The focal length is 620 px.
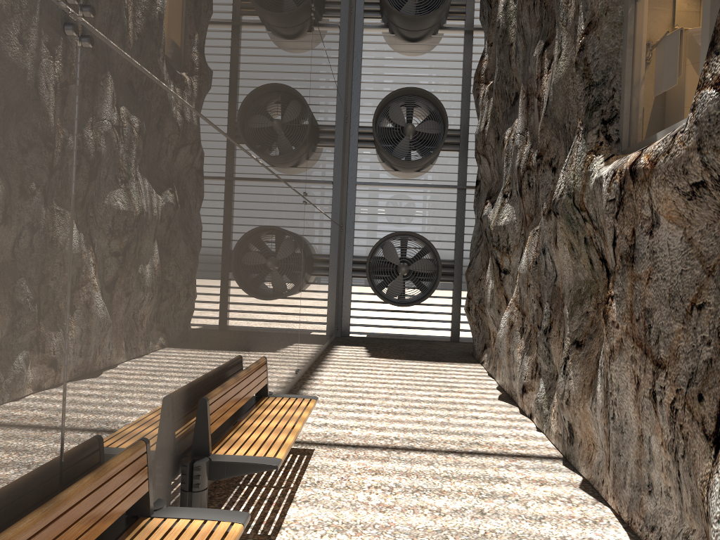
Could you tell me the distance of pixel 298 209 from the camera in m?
7.90

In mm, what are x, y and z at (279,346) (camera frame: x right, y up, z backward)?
(-902, -855, -6984)

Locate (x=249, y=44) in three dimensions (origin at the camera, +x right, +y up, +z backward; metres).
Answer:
(-0.89, 1.81, -5.00)

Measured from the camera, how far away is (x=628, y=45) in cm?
485

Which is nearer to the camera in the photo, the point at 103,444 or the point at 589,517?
the point at 103,444

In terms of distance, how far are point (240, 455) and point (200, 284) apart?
3.61ft

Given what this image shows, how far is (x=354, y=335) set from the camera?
14.7 metres

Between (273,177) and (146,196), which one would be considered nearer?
(146,196)

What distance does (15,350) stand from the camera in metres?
2.06

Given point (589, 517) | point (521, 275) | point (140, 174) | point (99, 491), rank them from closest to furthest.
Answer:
1. point (99, 491)
2. point (140, 174)
3. point (589, 517)
4. point (521, 275)

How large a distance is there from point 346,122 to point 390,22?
2.40 meters

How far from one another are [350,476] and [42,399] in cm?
306

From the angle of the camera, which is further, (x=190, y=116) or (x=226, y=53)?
(x=226, y=53)

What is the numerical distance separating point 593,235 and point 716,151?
1915mm

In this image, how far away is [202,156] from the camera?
3.94m

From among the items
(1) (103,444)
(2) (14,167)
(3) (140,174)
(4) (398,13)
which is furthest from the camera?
(4) (398,13)

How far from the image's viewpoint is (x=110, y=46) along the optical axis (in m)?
2.70

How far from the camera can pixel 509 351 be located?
7.94 m

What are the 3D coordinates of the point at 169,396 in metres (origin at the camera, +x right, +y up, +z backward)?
(-1.08, -0.72, -3.53)

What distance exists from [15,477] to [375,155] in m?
13.1

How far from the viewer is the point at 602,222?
14.9 ft

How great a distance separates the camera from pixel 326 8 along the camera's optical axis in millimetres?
9824

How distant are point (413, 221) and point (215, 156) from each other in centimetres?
1067
